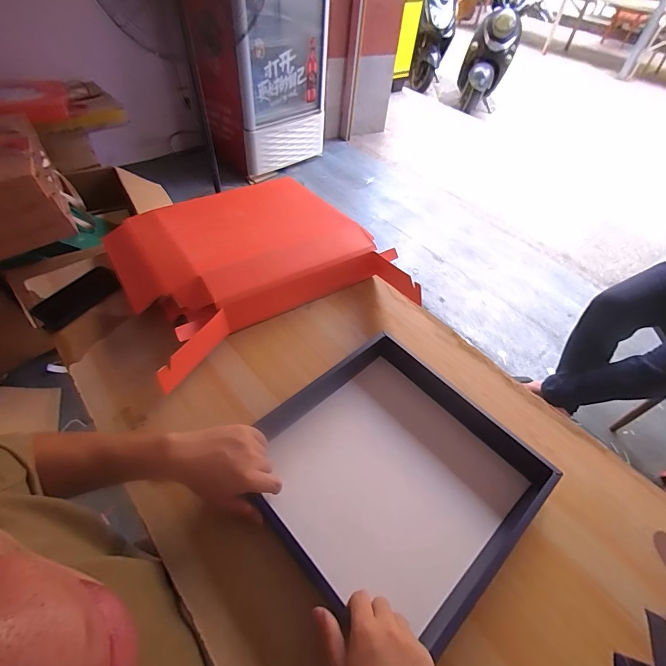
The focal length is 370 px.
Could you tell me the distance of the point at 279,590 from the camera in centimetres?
44.2

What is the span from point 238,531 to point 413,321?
0.50m

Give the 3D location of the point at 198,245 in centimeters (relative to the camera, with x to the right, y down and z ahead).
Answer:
(-28.2, -18.5, 77.6)

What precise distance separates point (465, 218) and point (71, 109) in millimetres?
2479

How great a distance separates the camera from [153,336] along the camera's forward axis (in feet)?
2.29

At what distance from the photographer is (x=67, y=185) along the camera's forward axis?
4.765 feet

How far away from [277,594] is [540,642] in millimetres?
314

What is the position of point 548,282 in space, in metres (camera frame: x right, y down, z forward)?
(1.324, -0.311, 2.267)

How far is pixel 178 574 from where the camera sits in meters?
0.46

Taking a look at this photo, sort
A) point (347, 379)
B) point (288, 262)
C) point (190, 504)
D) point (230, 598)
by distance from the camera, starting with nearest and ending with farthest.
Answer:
point (230, 598)
point (190, 504)
point (347, 379)
point (288, 262)

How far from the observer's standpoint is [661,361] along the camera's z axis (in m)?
1.23

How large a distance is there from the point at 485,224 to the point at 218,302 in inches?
95.11

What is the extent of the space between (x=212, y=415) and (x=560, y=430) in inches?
23.21

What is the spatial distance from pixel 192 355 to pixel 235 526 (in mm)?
286

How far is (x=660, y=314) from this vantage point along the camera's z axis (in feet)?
4.38

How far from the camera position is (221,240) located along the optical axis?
79.5 centimetres

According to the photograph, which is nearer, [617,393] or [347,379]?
[347,379]

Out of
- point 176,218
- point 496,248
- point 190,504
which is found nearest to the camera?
point 190,504

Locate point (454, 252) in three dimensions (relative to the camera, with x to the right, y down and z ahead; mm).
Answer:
(801, -528, 2431)

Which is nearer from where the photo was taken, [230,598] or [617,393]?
[230,598]

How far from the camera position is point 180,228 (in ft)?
2.70

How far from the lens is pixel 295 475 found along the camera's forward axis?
0.57 m

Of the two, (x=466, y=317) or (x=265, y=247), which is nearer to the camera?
(x=265, y=247)
